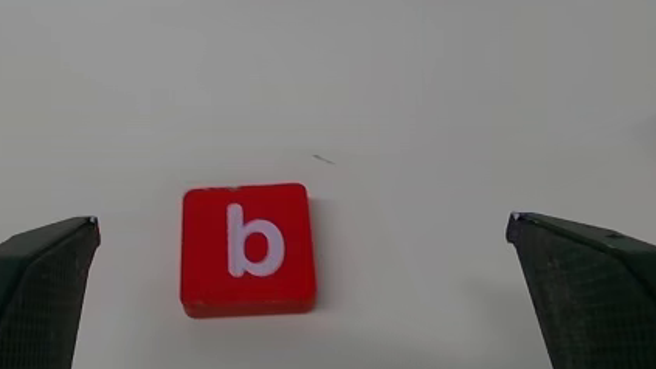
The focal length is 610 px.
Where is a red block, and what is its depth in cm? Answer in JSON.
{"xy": [247, 261], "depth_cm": 14.4}
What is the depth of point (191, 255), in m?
0.145
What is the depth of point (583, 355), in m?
0.082
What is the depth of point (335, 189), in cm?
16.7
